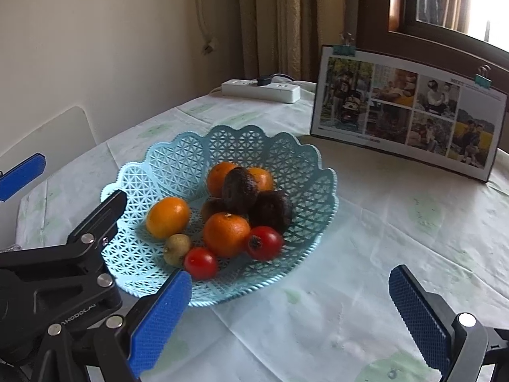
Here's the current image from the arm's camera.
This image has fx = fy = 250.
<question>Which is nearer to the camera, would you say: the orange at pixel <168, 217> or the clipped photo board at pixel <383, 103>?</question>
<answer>orange</answer>
